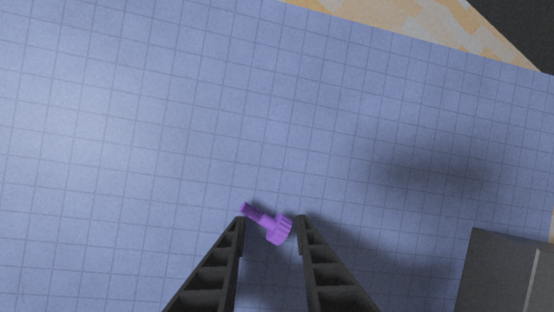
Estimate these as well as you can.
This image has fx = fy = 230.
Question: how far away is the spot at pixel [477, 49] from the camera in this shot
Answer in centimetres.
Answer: The camera sees the spot at pixel [477, 49] at a depth of 13.8 cm.

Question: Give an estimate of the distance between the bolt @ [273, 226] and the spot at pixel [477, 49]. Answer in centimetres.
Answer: The spot at pixel [477, 49] lies at a distance from the bolt @ [273, 226] of about 15.8 cm.

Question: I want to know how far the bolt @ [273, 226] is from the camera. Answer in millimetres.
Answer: The depth of the bolt @ [273, 226] is 110 mm.

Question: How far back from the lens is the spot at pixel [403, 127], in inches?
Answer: From the viewpoint of this photo, the spot at pixel [403, 127] is 5.1 in away.

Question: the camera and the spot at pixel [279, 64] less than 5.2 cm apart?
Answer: nope

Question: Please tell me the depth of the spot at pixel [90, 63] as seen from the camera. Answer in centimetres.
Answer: The camera is separated from the spot at pixel [90, 63] by 10.5 cm.

